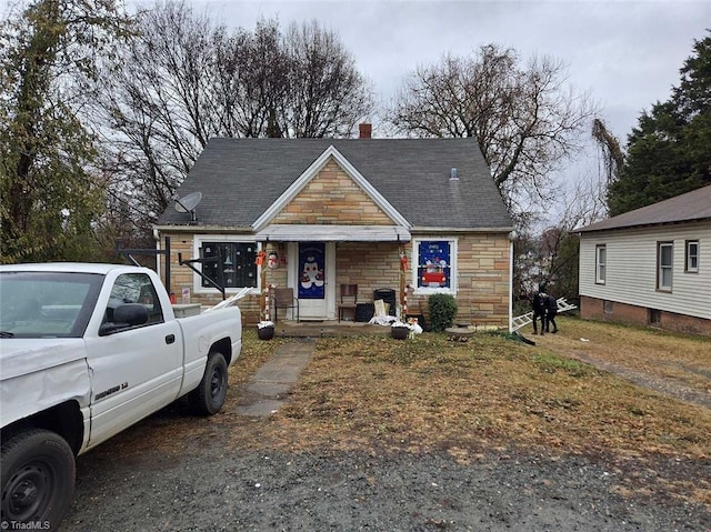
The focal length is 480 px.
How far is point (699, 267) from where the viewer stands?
51.3 feet

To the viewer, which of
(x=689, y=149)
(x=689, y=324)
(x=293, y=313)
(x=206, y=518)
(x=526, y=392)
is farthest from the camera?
(x=689, y=149)

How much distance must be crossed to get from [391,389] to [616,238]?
18425mm

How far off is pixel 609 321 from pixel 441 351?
1576 centimetres

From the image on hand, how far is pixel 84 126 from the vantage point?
11.5 m

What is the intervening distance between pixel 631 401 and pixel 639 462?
2.50 m

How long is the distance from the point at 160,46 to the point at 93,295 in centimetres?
2676

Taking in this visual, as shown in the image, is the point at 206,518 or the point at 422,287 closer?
the point at 206,518

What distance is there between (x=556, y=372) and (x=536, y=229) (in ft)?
75.4

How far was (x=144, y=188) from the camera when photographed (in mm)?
25391

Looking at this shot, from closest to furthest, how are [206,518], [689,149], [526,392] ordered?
[206,518]
[526,392]
[689,149]

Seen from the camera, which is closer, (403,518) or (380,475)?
(403,518)

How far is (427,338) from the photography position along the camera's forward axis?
11.5 metres

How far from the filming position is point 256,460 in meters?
4.18

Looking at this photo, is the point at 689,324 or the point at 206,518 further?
the point at 689,324

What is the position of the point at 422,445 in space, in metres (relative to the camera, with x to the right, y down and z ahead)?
(0.64, 1.71, 4.54)

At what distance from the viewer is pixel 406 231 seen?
12297mm

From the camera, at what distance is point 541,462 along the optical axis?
4.20m

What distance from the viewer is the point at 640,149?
94.4ft

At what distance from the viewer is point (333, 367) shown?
26.9 ft

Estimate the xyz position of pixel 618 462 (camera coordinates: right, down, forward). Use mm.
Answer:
(2338, 1750, 4246)

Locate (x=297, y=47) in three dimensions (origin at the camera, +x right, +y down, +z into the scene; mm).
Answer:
(-3607, -13536, 29516)

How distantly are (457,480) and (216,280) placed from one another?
10.7 meters
